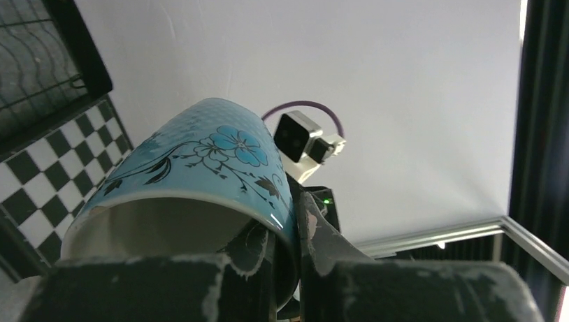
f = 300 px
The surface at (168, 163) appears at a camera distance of 103 mm.
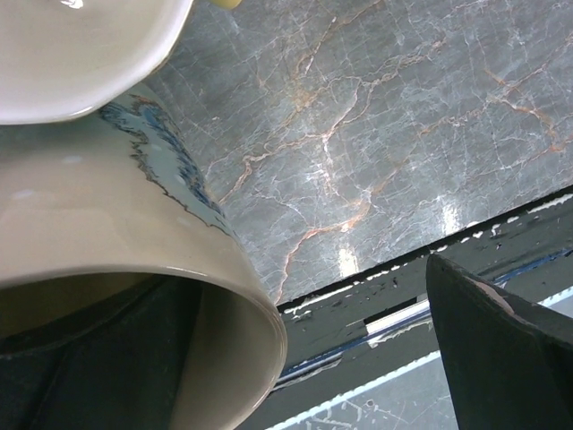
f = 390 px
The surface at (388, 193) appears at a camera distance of 259 mm.
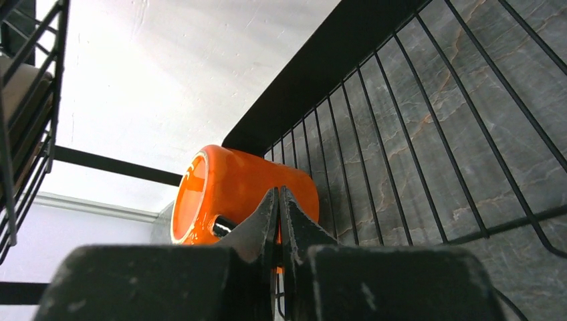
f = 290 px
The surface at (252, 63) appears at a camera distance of 354 mm.
